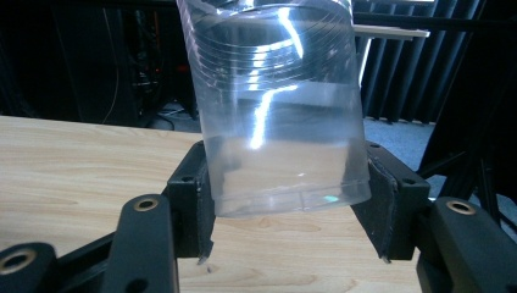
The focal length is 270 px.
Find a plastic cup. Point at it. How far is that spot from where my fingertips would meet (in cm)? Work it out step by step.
Where the fingertips would meet: pixel (278, 161), depth ≈ 11.2 cm
Plastic cup: pixel (272, 48), depth ≈ 7.0 cm
Ahead = object depth − fingertip depth = 7.0 − 11.2 = -4.2 cm
Right of the fingertips ≈ -0.5 cm
Down from the fingertips ≈ -3.2 cm
Straight-line distance = √(ahead² + right² + down²) = √((-4.2)² + (-0.5)² + (-3.2)²) = 5.3 cm
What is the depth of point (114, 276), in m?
0.045
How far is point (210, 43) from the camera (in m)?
0.073
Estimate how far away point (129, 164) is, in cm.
35.6
